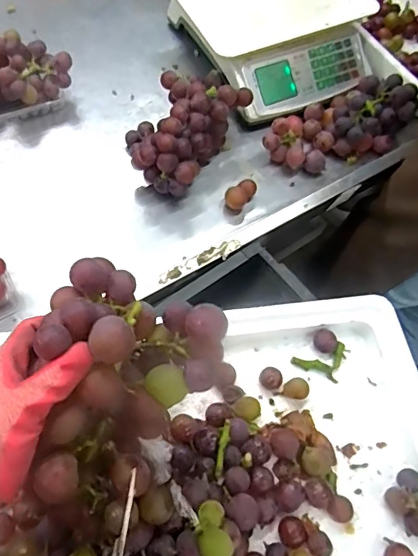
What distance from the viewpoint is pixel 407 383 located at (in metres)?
0.50

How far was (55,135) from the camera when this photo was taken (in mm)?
679

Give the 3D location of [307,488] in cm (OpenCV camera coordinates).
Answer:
(8.9, 19.2, 44.4)

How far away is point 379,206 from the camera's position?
0.71 metres

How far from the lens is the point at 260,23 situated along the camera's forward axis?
2.248 feet

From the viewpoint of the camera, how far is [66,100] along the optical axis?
0.70 m

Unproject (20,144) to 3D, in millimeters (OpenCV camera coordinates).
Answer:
(-274, -194, 668)

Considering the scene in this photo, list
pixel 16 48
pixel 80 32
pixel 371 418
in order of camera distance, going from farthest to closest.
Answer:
pixel 80 32
pixel 16 48
pixel 371 418

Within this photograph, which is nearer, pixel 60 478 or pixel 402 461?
pixel 60 478

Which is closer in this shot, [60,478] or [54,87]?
[60,478]

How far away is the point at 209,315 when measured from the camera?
33.3 centimetres

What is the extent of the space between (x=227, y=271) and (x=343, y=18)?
44.1 centimetres

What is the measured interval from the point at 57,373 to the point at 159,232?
1.166 feet

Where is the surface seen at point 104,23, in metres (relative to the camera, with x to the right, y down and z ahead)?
(-0.181, -0.441, 0.801)

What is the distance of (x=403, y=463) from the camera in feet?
1.57

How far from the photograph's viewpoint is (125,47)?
0.77 metres

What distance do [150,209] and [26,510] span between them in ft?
1.26

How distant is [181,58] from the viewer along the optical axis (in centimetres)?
77.2

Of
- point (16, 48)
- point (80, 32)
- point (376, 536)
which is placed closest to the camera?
point (376, 536)

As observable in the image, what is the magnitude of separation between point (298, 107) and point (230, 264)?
29.1cm

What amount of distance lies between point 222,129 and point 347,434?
41.2 cm

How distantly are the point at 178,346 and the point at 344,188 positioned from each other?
1.336 ft

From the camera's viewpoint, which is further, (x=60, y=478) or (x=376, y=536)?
(x=376, y=536)
